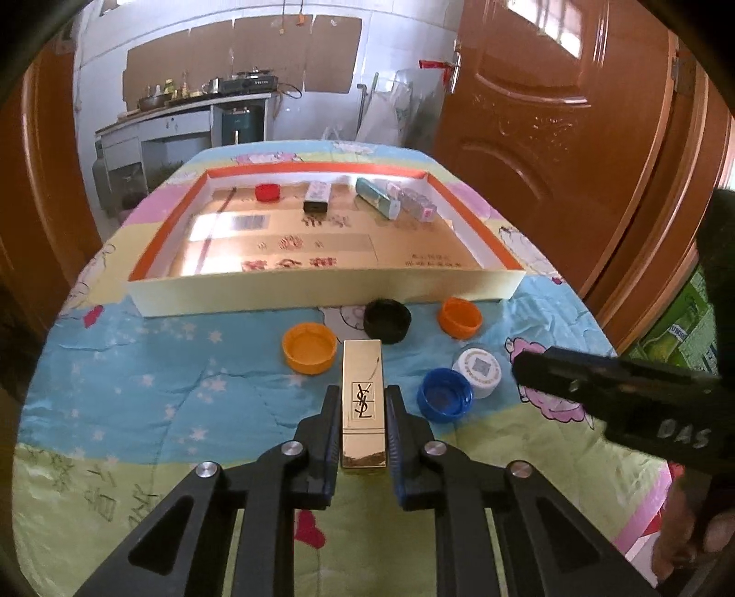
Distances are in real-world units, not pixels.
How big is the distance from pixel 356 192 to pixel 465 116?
76.3 centimetres

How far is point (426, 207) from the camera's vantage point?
284mm

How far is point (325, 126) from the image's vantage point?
5.422ft

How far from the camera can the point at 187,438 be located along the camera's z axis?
11.5cm

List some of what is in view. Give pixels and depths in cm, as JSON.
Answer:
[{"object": "shiny gold rectangular lipstick case", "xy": [362, 399], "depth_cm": 11.3}]

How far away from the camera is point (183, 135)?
1.283 metres

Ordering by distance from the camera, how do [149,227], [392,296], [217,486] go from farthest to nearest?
[149,227] > [392,296] > [217,486]

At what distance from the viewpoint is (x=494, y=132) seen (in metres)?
0.635

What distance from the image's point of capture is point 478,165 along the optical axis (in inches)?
29.19

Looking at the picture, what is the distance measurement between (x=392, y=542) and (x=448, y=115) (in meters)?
1.173

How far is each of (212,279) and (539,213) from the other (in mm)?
698

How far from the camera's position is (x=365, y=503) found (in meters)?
0.111

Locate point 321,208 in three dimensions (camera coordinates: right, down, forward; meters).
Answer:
(-0.044, -0.114, 0.267)

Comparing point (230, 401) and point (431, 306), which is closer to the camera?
point (230, 401)

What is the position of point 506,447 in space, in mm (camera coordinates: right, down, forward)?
(80, 72, 135)

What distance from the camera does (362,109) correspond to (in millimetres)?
1608

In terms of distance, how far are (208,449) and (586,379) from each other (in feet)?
0.580

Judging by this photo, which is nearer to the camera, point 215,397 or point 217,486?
point 217,486
